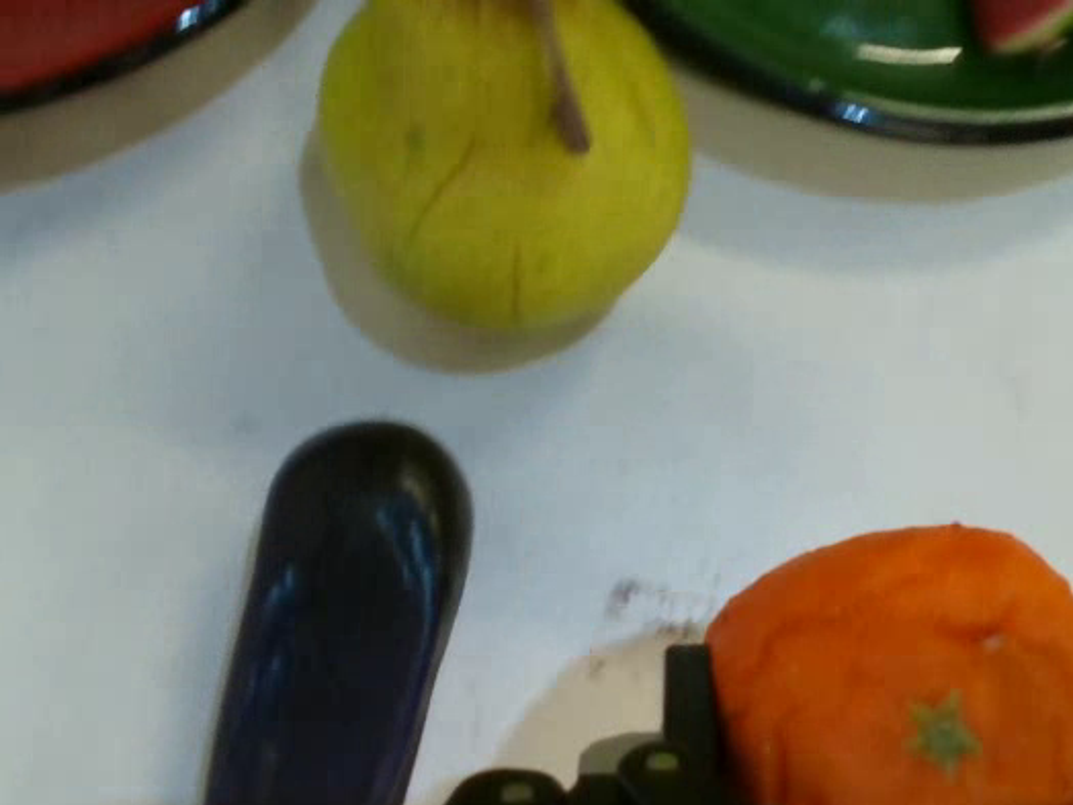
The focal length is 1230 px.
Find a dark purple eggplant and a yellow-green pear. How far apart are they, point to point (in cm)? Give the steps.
Dark purple eggplant: pixel (318, 679), depth: about 23.9 cm
Yellow-green pear: pixel (502, 166), depth: about 22.7 cm
Offset in the image plane: about 10.2 cm
Depth offset = 23.9 - 22.7 = 1.2 cm
Total distance = sqrt(offset in the image plane^2 + depth offset^2) = sqrt(10.2^2 + 1.2^2) = 10.3 cm
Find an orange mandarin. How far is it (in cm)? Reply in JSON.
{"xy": [922, 707], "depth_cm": 14.8}
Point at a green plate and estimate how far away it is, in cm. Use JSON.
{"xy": [963, 93], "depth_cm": 29.6}
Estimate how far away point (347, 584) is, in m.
0.240
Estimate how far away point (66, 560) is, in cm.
26.2
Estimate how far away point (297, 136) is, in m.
0.288
